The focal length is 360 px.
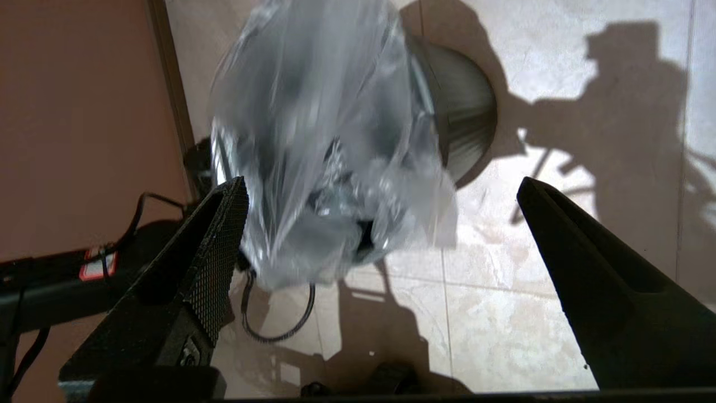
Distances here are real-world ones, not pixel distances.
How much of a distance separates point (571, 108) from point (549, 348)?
35.7 centimetres

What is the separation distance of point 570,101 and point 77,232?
872 millimetres

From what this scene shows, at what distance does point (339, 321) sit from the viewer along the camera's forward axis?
0.772m

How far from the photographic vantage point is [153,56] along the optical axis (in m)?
0.811

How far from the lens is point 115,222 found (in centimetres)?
75.2

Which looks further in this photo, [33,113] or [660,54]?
[33,113]

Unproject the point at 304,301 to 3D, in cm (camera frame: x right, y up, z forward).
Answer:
(-12.1, -22.5, 81.7)

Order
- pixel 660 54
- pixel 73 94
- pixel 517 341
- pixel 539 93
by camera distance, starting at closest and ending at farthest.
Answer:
pixel 660 54, pixel 539 93, pixel 517 341, pixel 73 94

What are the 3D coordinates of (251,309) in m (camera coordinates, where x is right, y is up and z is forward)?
(-0.276, -0.278, 0.933)

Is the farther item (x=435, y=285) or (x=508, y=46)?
(x=435, y=285)

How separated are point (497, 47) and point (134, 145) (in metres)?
0.741

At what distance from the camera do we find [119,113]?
0.754 meters

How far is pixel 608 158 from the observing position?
44.7 centimetres

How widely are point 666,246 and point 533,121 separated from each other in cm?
22.2

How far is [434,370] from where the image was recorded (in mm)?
671

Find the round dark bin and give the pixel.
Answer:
(464, 135)

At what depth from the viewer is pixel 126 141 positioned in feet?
2.516

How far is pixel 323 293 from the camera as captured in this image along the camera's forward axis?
783mm
